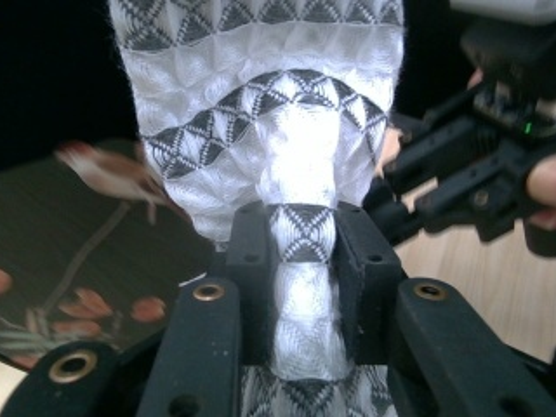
Can you tell if point 374,374 is closer to the camera than point 44,350? Return a boolean. true
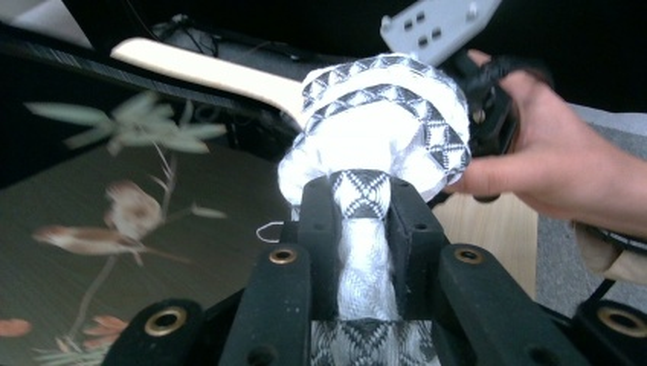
Can you tell if point 138,22 is closer to the camera than point 421,249? Return a boolean. false
